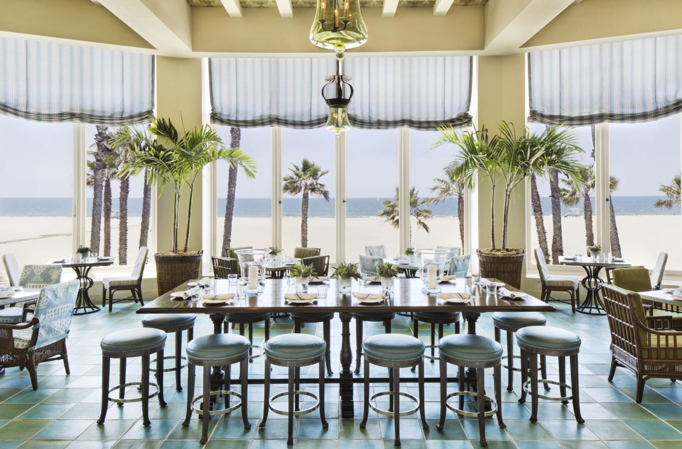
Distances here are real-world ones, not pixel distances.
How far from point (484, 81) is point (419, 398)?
5.09 meters

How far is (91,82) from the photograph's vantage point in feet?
21.1

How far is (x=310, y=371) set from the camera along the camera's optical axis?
3693mm

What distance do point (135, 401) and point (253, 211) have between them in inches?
180

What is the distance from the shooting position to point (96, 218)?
269 inches

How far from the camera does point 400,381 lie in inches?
127

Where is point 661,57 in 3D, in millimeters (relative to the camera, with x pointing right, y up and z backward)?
(4407, 2305, -6082)

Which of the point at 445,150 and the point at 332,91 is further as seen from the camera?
the point at 445,150

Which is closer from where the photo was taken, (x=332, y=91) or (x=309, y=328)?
(x=332, y=91)

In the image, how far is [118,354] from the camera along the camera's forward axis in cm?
276

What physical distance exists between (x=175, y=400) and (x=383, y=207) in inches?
181

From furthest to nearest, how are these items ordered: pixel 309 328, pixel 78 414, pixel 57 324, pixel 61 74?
pixel 61 74
pixel 309 328
pixel 57 324
pixel 78 414

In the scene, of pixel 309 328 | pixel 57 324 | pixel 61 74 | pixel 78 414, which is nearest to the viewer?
pixel 78 414

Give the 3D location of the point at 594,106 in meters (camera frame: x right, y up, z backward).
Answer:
(3.64, 1.70, -6.34)

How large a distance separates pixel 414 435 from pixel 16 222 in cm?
1972

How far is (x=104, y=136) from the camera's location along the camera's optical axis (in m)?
6.79

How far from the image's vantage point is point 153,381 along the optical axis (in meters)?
3.58

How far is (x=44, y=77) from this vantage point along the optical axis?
629 cm

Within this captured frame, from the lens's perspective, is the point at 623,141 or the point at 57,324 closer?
the point at 57,324

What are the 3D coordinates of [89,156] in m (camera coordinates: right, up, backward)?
(-3.83, 1.04, -6.73)

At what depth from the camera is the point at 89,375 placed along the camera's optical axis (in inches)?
144

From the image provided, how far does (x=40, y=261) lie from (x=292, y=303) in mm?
14585

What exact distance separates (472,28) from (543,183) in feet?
8.31
